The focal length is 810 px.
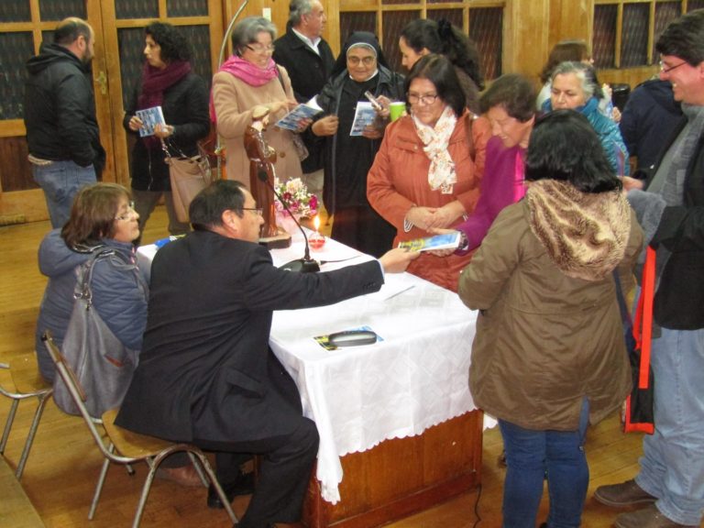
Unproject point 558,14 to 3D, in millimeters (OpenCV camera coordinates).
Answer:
(1870, -2260, 7332)

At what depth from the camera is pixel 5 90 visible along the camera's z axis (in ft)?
19.4

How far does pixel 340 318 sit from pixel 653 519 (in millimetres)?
1185

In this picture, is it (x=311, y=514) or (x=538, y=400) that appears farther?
(x=311, y=514)

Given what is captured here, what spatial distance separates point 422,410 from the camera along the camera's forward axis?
98.7 inches

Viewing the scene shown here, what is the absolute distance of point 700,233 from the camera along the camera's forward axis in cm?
216

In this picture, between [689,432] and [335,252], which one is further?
[335,252]

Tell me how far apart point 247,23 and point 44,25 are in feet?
8.28

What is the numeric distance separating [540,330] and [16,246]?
4.68 metres

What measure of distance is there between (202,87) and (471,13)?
3.43 metres

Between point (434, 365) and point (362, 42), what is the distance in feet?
6.45

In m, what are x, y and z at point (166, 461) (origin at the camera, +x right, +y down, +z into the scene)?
(-0.67, 0.71, 2.92)

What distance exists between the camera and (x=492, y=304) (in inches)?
85.8

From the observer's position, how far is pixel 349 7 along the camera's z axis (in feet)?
21.6

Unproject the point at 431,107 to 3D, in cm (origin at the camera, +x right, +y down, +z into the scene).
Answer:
(29, -57, 297)

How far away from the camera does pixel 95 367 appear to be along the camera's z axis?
266 centimetres

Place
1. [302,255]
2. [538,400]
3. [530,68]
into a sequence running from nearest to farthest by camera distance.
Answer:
1. [538,400]
2. [302,255]
3. [530,68]

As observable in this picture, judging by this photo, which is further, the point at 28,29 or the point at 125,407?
the point at 28,29

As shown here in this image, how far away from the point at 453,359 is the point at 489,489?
621 millimetres

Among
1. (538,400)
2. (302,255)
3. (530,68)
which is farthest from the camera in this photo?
(530,68)

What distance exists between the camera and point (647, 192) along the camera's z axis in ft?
7.69

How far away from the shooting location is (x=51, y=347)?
2484 millimetres

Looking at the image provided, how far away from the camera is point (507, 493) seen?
2.32m
